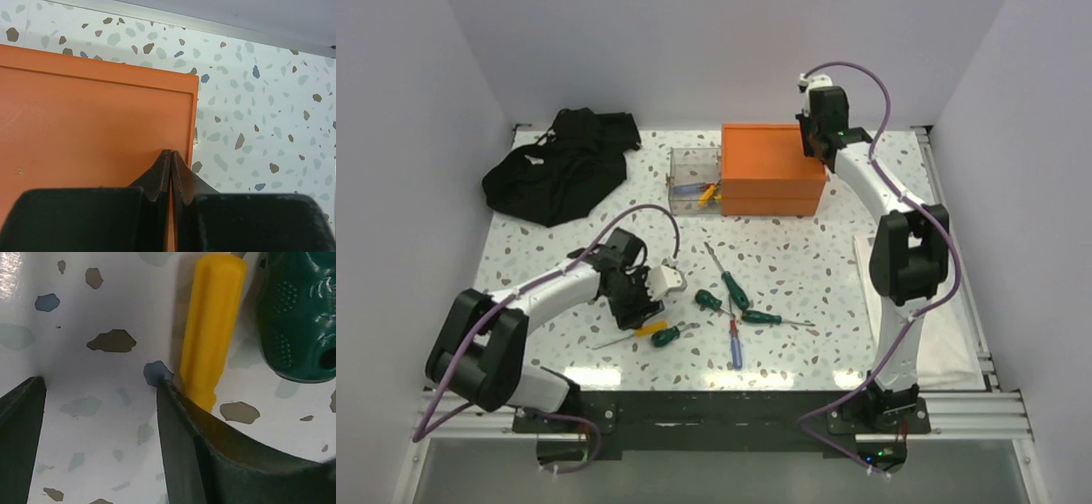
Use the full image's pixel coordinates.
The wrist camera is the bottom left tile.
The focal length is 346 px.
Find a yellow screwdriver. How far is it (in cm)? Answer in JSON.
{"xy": [212, 325], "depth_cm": 12.3}
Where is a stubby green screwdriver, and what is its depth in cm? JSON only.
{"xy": [312, 290], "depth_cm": 10.5}
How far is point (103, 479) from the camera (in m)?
0.181
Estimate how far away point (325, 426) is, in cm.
16.8
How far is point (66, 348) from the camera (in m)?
0.143
